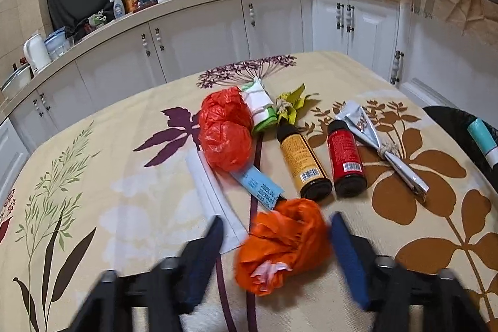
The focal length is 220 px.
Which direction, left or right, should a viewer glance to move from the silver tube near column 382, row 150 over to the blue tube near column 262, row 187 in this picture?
Left.

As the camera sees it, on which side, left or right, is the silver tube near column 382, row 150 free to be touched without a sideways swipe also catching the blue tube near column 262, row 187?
Right.

